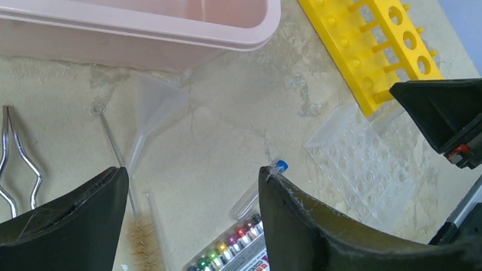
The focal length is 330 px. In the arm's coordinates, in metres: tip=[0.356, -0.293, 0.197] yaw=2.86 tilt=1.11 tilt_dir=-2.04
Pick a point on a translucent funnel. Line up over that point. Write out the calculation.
Translucent funnel: pixel (162, 99)
Where the gripper would land: (130, 188)
Gap right in the image ≈ 0.026 m
Gap up in the image ≈ 0.089 m
Image right, in the arm's axes = (cos(yaw), sin(yaw)) = (cos(2.86), sin(2.86)) = (-0.961, 0.278)
Image up, in the arm's axes = (-sin(yaw), cos(yaw)) = (-0.278, -0.961)
Move = gap right × image right + gap up × image up = 0.026 × (-0.961, 0.278) + 0.089 × (-0.278, -0.961) = (-0.050, -0.078) m
Target = tip + move = (0.356, -0.293) + (-0.050, -0.078) = (0.306, -0.371) m
Distance to move = √((-0.050)² + (-0.078)²) = 0.093 m
Lined up already (within 0.02 m)? 0.093 ≥ 0.02, so no
